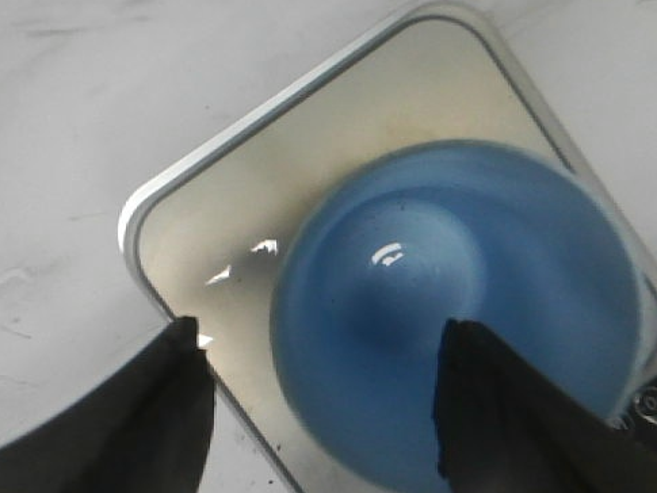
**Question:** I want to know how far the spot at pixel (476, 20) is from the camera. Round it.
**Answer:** Maybe 21 cm.

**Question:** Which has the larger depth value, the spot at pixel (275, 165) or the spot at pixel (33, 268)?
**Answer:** Looks like the spot at pixel (33, 268).

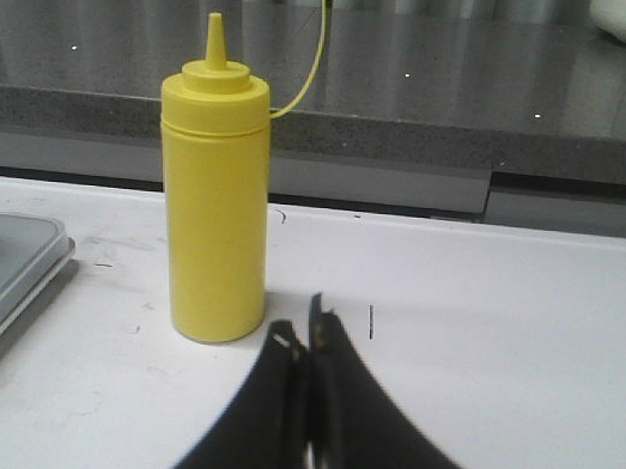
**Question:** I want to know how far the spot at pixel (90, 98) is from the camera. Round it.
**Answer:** Maybe 52 cm.

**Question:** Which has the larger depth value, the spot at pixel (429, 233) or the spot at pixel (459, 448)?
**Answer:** Looks like the spot at pixel (429, 233).

